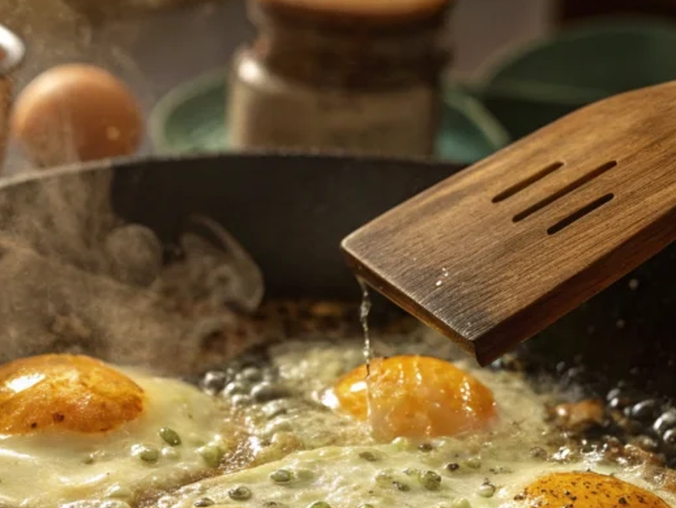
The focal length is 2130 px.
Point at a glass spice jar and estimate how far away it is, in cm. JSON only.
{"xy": [342, 48], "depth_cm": 68.9}
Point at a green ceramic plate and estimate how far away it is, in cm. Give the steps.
Pixel: (209, 135)
Endpoints: (153, 115), (505, 132)
Apparent span = √((505 - 153)² + (132 - 115)²) = 352 px
Real span ≈ 12.9 cm
Depth = focal length · real span / apparent span = 2130 · 12.9 / 352 = 78.1 cm
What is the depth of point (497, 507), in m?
0.548
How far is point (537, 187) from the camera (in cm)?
55.3
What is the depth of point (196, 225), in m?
0.634
